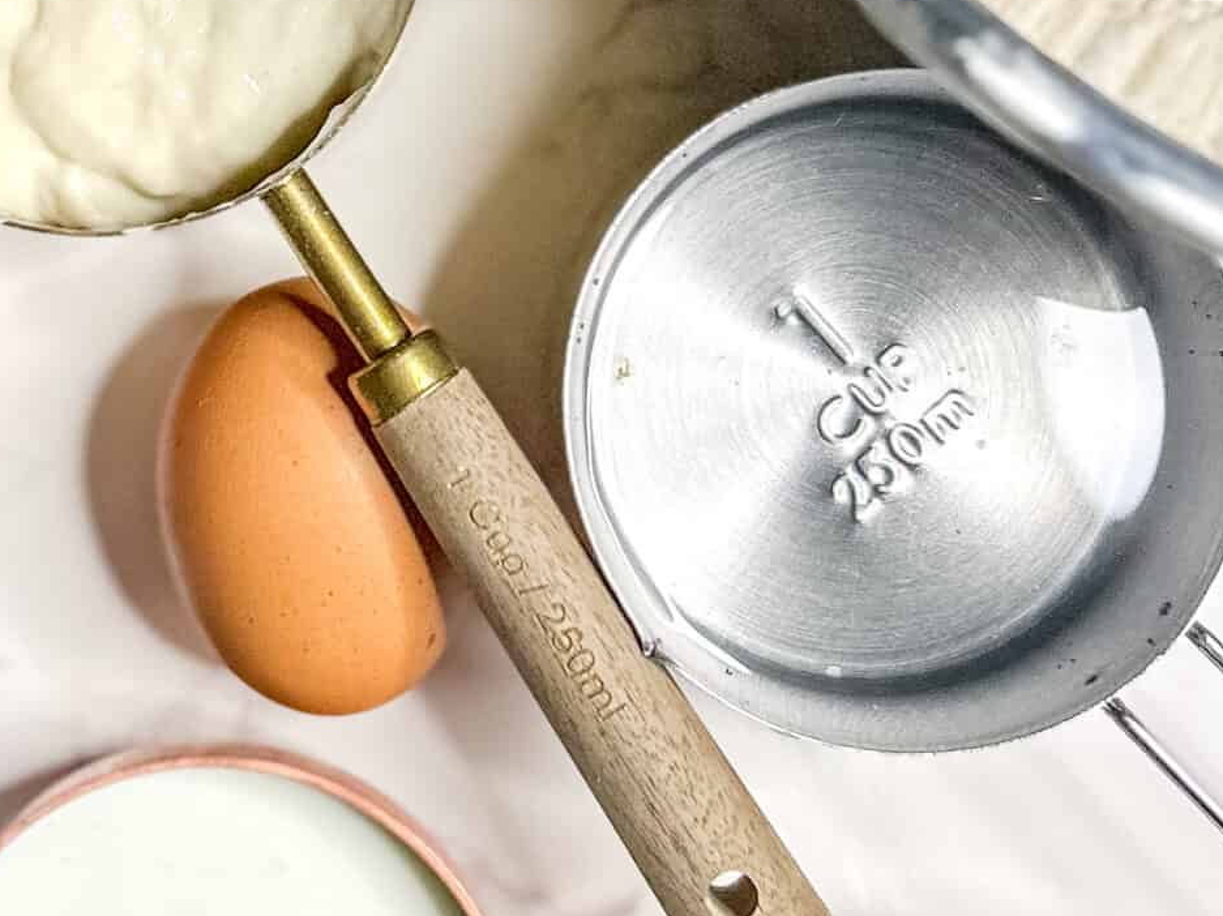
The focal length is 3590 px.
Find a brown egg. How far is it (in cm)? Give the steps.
Position in the image: (294, 516)
Endpoints: (230, 304), (354, 713)
Size in the image = sqrt((354 - 230)^2 + (713 - 304)^2) = 427 px
Physical size ≈ 5.6 cm
Depth = focal length * physical size / size in the image = 3590 * 5.6 / 427 = 47.1 cm
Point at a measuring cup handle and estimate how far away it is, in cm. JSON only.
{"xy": [618, 709], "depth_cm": 46.0}
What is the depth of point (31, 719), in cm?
51.0
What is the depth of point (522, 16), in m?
0.502
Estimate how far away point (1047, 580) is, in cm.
49.3
